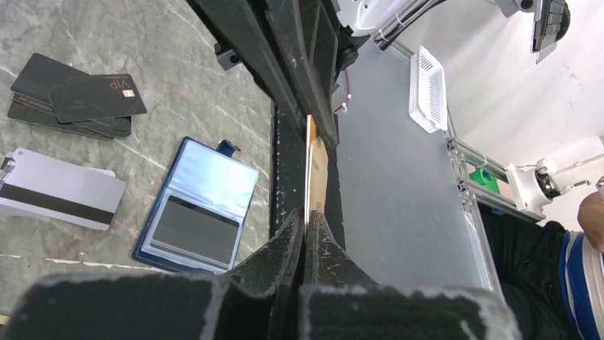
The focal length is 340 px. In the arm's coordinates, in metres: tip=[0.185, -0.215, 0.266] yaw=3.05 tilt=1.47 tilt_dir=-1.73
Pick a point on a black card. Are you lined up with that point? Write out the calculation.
Black card: pixel (101, 96)
Going straight down, the gripper lands at: (160, 312)
Offset right in the picture ≈ -0.118 m
Offset up in the picture ≈ 0.205 m
Picture right, in the arm's axes = (cos(yaw), sin(yaw)) = (cos(3.05), sin(3.05)) = (-0.996, 0.091)
Picture up, in the arm's axes = (-sin(yaw), cos(yaw)) = (-0.091, -0.996)
Move = offset right * picture right + offset up * picture up = -0.118 * (-0.996, 0.091) + 0.205 * (-0.091, -0.996) = (0.099, -0.215) m
Target = tip + move = (0.185, -0.215) + (0.099, -0.215) = (0.284, -0.430) m
Distance to move = sqrt(0.099^2 + (-0.215)^2) = 0.237 m
Lined up (within 0.02 m)? 0.237 >= 0.02, so no
